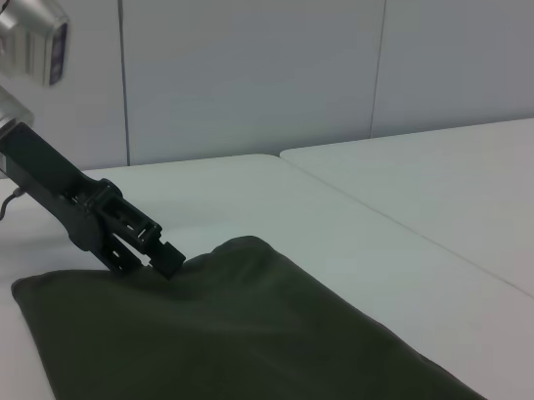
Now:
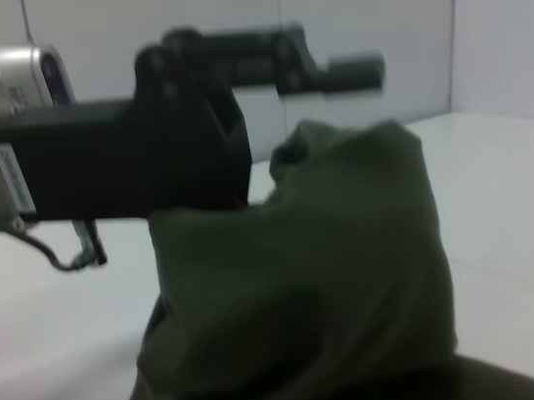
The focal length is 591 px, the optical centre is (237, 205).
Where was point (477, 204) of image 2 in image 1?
out of view
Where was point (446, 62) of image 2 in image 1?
out of view
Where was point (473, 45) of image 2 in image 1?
out of view
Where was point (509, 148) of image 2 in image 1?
out of view
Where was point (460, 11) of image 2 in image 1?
out of view
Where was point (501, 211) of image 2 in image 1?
out of view
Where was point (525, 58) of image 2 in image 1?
out of view
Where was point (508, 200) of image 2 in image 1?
out of view
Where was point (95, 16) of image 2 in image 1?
out of view
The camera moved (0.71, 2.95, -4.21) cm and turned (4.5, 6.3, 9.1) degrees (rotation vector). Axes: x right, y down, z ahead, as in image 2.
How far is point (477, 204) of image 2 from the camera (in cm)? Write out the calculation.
Match in image 1: out of view, so can't triangulate
Depth by eye: about 66.1 cm
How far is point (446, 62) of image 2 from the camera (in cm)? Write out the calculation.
Match in image 1: out of view, so can't triangulate
Depth by eye: about 115.5 cm
